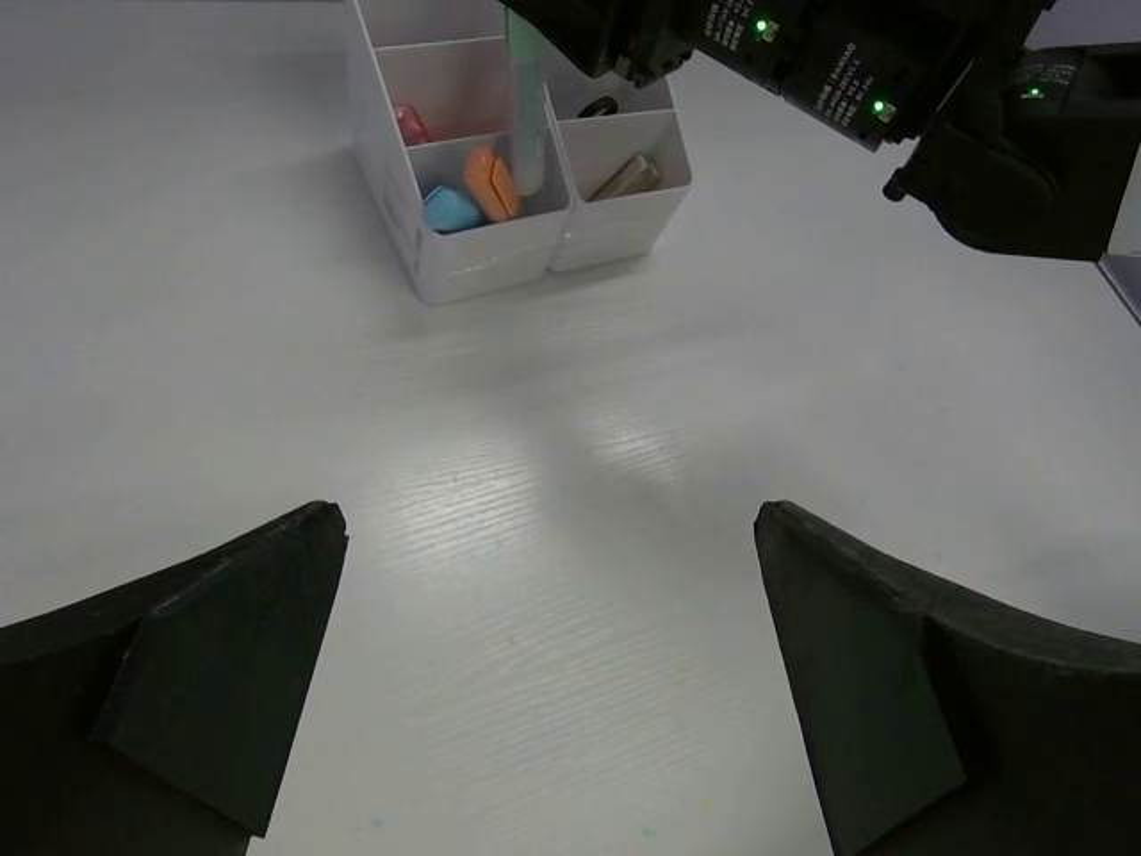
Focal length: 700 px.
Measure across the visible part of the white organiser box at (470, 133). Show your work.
Physical size: about 21.0 cm
Edges: (360, 161), (668, 85)
Size in pixels = sqrt((668 - 360)^2 + (161 - 85)^2) = 317 px
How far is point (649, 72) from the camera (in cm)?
31.0
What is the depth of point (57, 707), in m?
0.070
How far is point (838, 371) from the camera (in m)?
0.525
